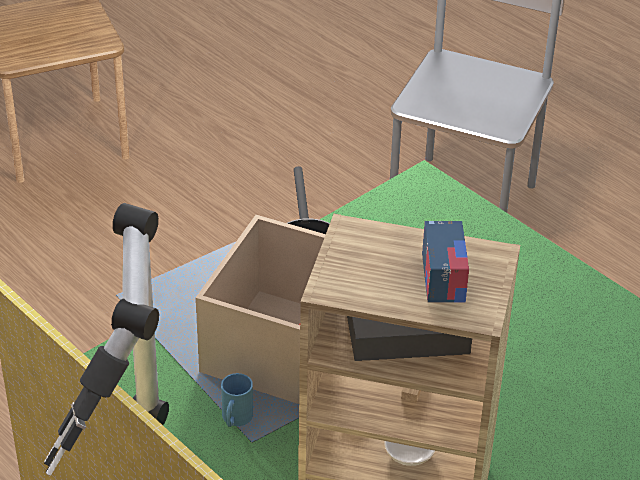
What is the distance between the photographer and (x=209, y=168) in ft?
17.274

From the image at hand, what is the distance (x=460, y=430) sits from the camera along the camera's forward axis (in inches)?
107.26

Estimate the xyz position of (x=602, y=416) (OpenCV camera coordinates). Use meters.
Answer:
(0.602, 0.376, 3.178)

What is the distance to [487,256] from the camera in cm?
264.7

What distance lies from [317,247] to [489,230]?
549mm

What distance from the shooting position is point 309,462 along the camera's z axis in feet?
9.359

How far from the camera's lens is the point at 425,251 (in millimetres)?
2586

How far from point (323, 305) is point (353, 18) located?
3.644m

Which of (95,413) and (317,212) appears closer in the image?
(95,413)

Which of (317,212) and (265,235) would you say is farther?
(317,212)

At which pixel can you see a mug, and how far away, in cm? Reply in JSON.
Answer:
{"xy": [237, 399], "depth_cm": 308.2}

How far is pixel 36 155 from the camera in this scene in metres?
5.305

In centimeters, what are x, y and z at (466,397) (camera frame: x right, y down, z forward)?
(25.5, 27.5, 259.9)

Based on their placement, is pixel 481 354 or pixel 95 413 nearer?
pixel 481 354

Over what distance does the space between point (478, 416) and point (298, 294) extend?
76.6 centimetres

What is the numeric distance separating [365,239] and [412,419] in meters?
0.349

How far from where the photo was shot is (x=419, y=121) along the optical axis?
186.30 inches

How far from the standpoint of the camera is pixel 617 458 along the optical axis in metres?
3.088
